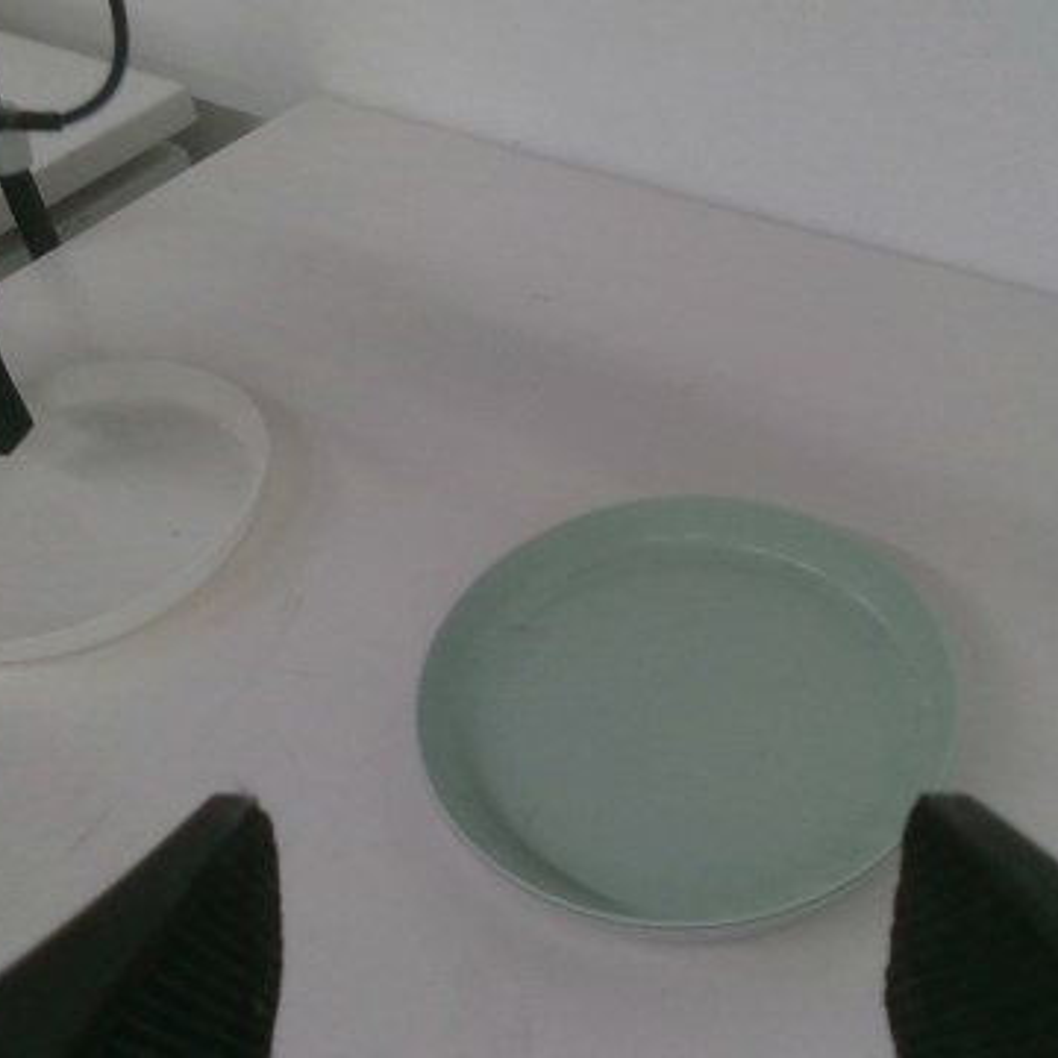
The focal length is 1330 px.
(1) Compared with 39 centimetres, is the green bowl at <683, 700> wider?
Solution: No.
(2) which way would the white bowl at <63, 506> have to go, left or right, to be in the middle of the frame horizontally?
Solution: Right.
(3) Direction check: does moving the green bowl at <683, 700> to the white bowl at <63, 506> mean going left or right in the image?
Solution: Left.
